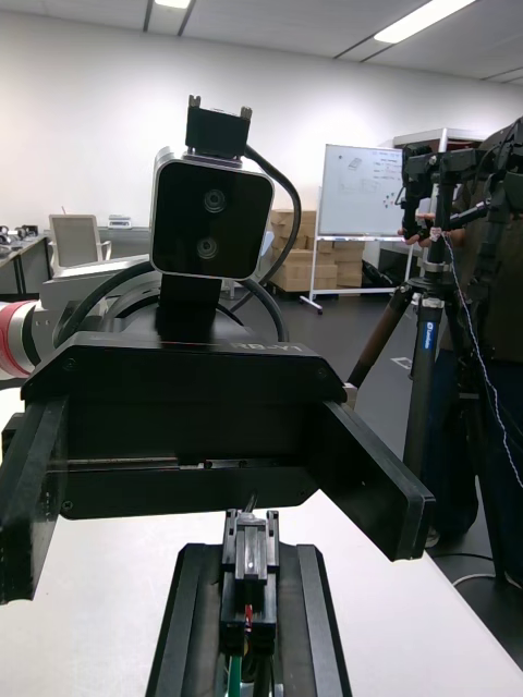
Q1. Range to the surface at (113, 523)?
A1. ~2.0 feet

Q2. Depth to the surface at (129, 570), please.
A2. ~1.8 feet

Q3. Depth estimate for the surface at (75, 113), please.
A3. ~13.0 feet

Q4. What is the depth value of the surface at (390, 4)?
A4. ~11.6 feet

